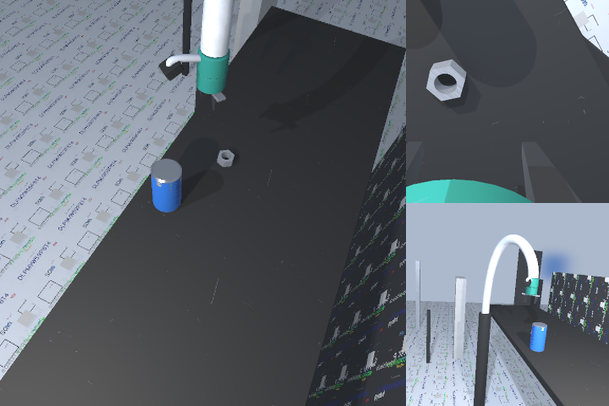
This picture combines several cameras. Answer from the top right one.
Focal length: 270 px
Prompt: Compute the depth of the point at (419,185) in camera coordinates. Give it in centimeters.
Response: 6.7 cm

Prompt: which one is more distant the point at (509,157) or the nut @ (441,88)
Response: the point at (509,157)

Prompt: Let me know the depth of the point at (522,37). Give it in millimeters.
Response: 286 mm

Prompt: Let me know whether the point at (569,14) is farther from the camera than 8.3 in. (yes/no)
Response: yes

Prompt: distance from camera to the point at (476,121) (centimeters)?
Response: 33.5 cm

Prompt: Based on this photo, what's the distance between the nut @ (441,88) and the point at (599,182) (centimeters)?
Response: 26.4 cm

